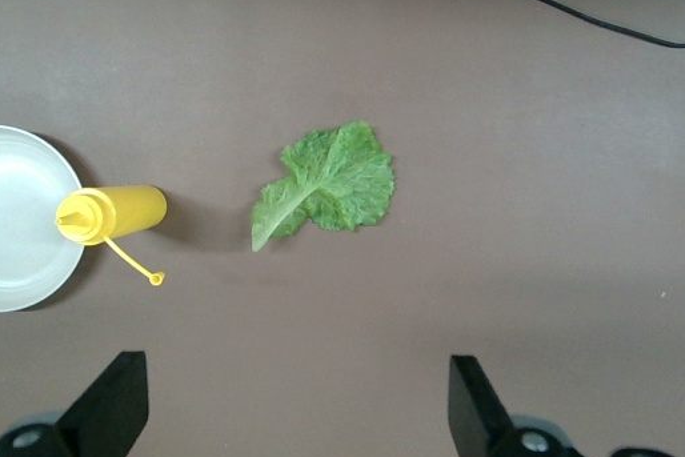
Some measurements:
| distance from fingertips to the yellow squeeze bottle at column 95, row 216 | 30.9 cm |
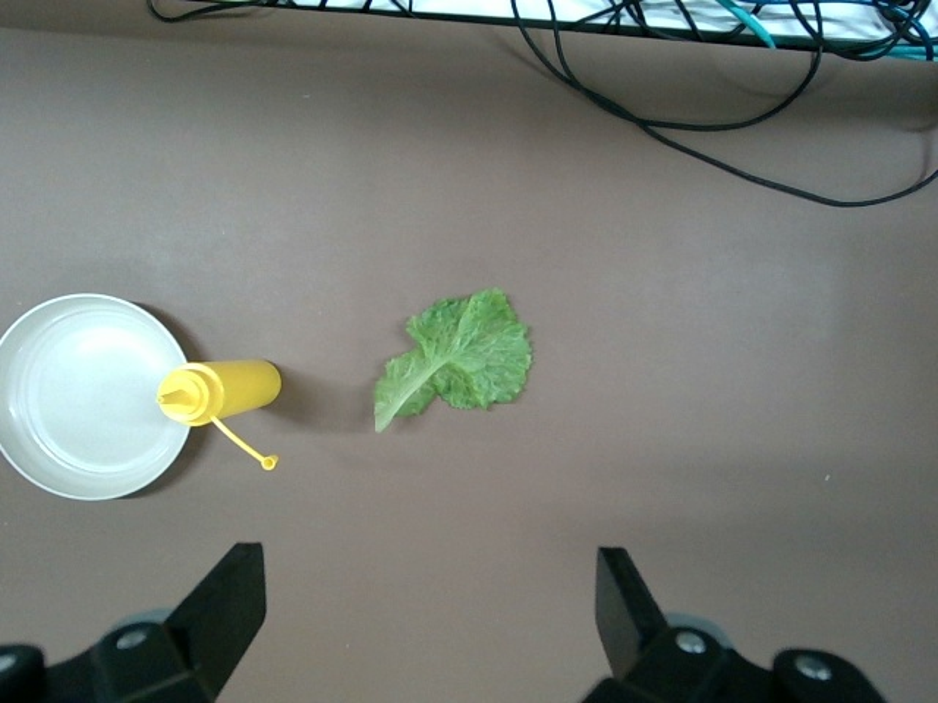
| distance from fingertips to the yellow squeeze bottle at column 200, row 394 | 31.2 cm |
